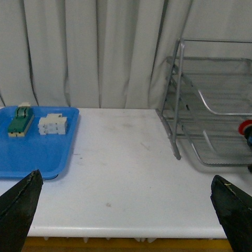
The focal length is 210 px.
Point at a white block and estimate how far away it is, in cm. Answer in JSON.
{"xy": [54, 125], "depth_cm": 59.0}
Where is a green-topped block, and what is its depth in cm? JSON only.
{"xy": [20, 123], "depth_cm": 60.3}
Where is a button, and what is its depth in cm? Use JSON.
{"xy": [243, 126], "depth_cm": 44.3}
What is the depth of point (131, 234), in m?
0.356
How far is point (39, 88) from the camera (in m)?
0.706
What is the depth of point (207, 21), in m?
0.581
